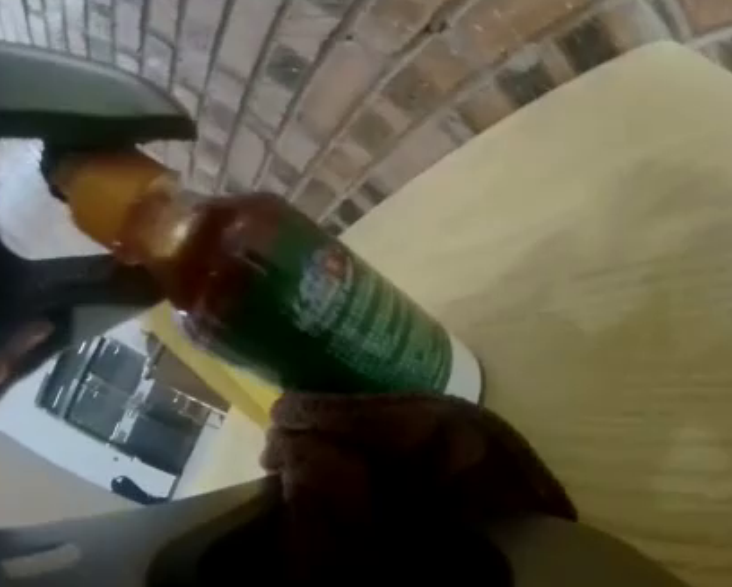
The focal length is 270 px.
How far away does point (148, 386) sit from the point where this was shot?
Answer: Roughly 142.8 in.
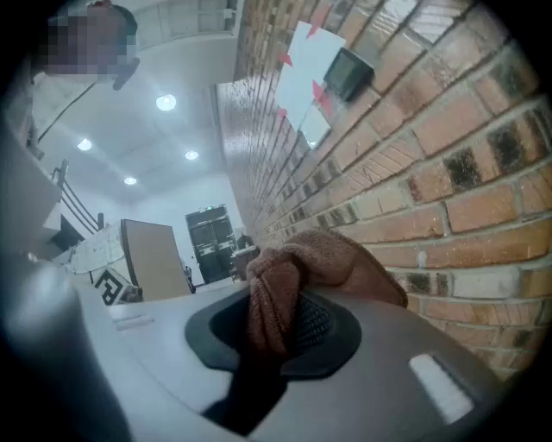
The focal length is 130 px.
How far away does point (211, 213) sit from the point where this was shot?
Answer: Roughly 203.8 in.
